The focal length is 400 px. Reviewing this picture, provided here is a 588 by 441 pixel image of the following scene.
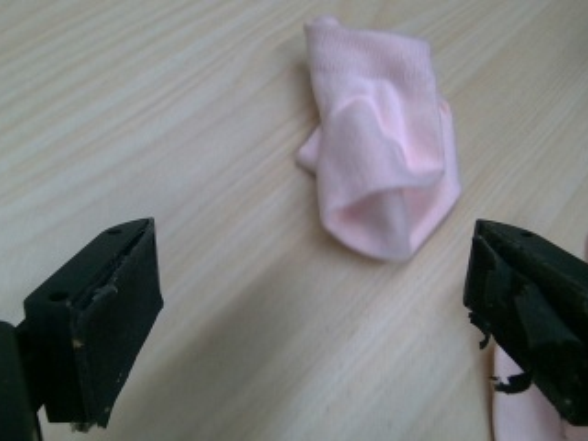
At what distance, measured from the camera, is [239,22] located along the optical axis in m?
0.193

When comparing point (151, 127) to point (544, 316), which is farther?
point (151, 127)

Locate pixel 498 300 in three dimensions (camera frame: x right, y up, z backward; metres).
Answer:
(0.043, -0.017, -0.086)

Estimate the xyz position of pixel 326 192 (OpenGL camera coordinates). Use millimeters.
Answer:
(12, 11, -154)

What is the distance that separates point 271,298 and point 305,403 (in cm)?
4.0

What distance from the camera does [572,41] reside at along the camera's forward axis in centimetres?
25.2

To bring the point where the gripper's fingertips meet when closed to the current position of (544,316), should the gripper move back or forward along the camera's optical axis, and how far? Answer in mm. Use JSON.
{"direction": "back", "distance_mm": 41}

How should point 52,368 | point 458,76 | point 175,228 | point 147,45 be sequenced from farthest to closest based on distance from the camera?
point 458,76
point 147,45
point 175,228
point 52,368

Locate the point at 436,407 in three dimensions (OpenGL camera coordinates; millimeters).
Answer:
(55, -73, -157)

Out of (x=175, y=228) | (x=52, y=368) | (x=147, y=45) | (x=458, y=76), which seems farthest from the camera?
(x=458, y=76)

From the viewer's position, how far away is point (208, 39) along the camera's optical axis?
0.608ft

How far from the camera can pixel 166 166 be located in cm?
16.1

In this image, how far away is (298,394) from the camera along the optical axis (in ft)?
0.478

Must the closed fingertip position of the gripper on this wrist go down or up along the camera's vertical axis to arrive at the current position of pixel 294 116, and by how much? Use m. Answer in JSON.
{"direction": "up", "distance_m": 0.055}

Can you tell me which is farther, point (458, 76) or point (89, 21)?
point (458, 76)

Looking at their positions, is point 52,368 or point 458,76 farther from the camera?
point 458,76

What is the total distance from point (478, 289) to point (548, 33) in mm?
233

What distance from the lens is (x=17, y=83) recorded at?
0.156 meters

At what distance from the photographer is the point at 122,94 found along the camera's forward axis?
0.166 m

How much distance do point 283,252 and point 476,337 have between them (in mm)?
89

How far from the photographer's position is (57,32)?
168 millimetres

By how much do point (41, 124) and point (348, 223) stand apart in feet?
0.417

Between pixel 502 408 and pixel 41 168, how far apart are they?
202 millimetres

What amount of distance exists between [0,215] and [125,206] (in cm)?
4.3

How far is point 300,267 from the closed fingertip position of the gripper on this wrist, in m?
0.049

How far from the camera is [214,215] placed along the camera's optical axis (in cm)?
15.9

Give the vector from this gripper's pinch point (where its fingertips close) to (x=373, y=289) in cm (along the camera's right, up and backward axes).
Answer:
(2.7, -2.1, -5.2)
